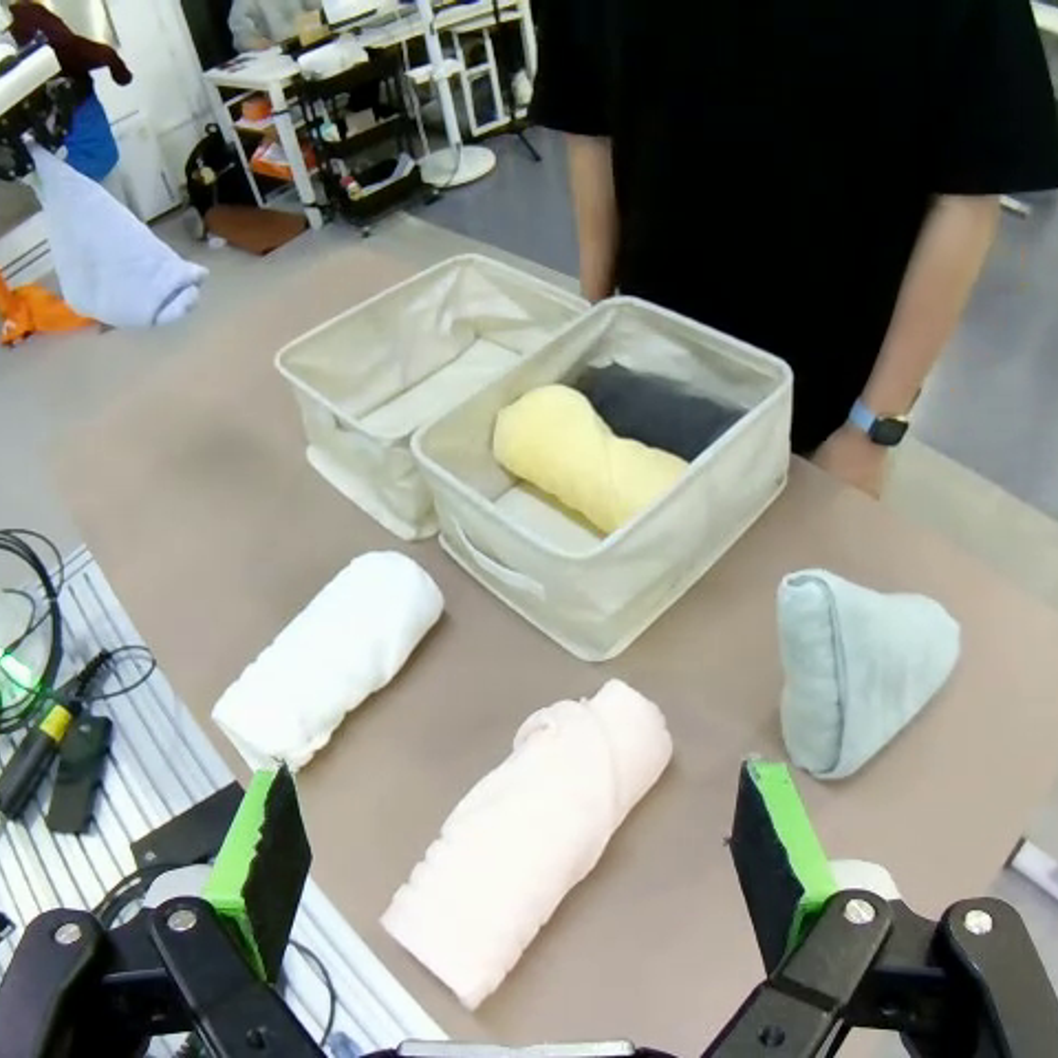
From this photo, how wide is the pink roll at (x=532, y=838)? Answer in a sentence. A gripper closing on the pink roll at (x=532, y=838) needs an opening of about 9.8 centimetres.
